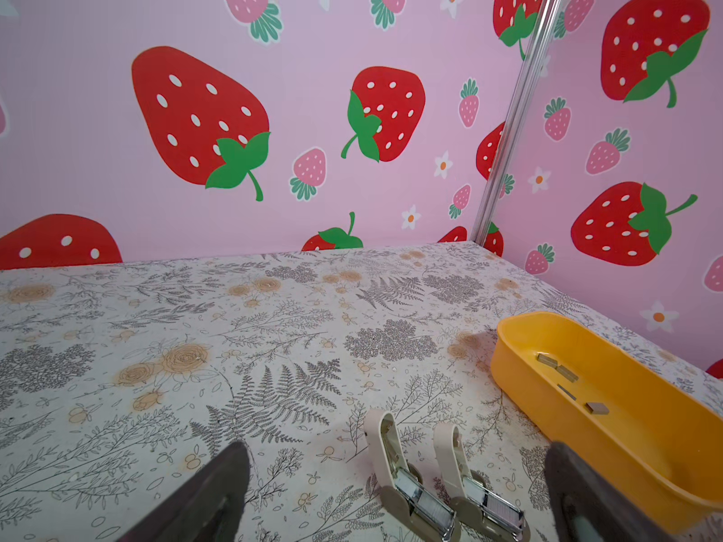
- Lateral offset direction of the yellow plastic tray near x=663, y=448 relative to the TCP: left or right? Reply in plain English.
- Relative to the gripper, the yellow plastic tray near x=663, y=448 is on the right.
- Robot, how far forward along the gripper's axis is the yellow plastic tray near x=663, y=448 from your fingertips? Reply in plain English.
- To be level with the yellow plastic tray near x=663, y=448, the gripper must still advance 171 mm.
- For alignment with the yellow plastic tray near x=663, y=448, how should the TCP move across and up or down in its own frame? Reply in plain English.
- The sideways and vertical offset from the gripper's axis to the yellow plastic tray near x=663, y=448 is 313 mm to the right and 232 mm down.
